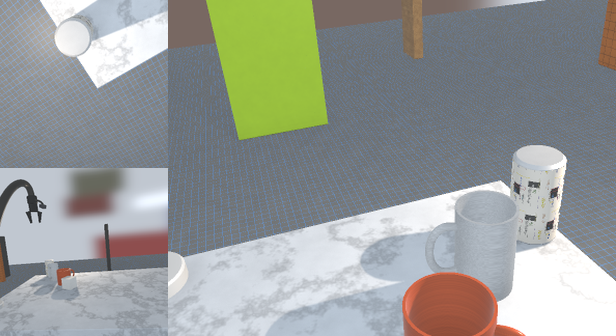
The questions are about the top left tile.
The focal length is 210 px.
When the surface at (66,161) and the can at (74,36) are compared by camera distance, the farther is the surface at (66,161).
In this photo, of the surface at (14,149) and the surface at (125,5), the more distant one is the surface at (14,149).
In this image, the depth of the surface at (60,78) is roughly 1182 millimetres.
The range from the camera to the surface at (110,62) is 504 millimetres.
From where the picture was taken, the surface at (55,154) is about 1373 millimetres away.
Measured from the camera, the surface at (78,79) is 1178 millimetres away.
